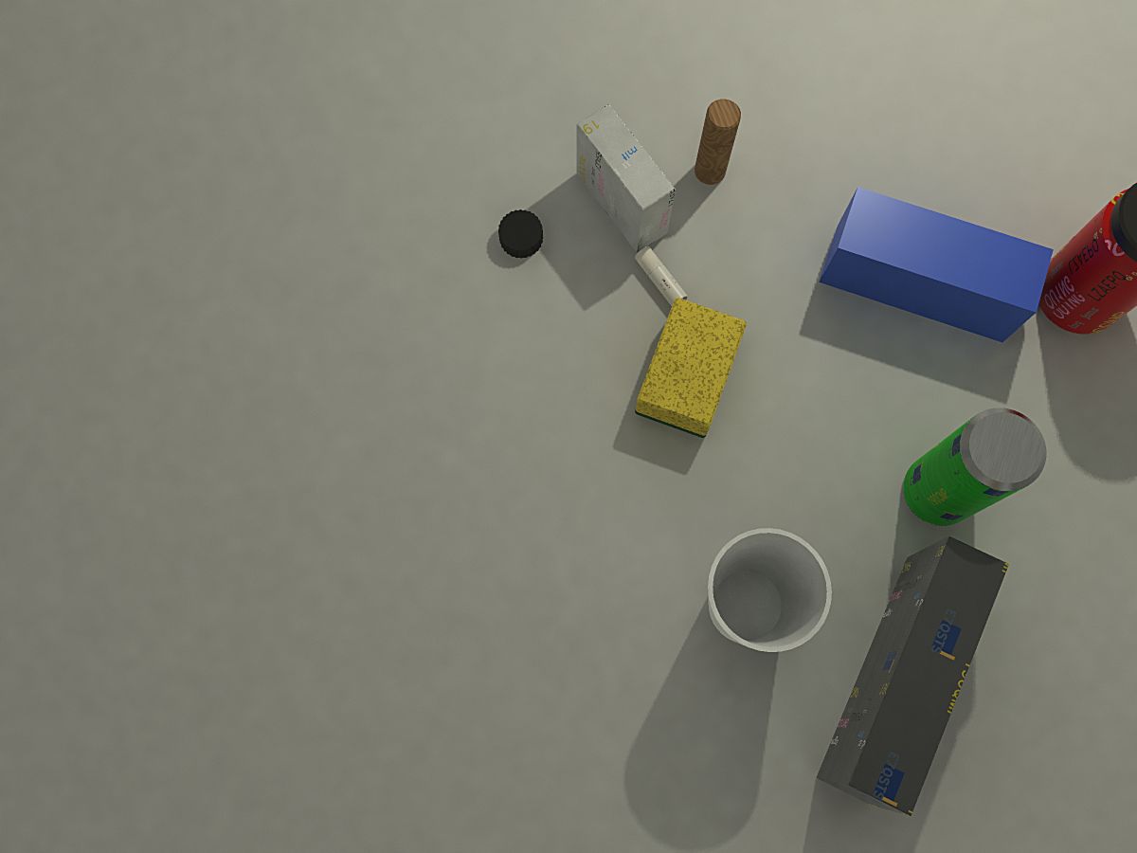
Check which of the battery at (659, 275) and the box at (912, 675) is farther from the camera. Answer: battery
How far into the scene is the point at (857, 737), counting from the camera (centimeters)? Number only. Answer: 70.8
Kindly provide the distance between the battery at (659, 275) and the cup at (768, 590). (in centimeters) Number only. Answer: 24.8
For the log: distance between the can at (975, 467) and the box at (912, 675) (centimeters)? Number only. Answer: 13.4
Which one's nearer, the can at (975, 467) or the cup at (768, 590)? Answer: can
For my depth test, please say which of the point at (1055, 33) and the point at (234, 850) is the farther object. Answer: point at (1055, 33)
